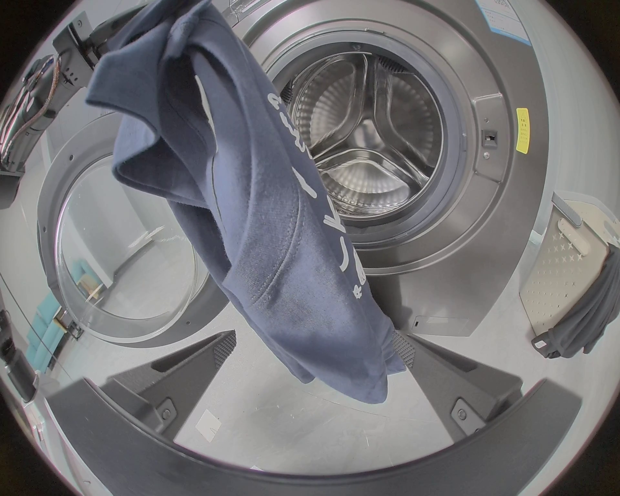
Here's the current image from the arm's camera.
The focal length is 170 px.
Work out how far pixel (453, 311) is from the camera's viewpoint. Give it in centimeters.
27.7 cm.
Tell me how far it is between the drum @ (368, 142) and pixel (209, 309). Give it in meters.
0.587 m.
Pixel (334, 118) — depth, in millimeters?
413 mm.
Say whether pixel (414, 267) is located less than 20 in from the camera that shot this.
Yes.
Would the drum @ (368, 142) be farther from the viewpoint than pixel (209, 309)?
Yes.
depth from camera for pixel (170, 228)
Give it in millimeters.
230 mm.
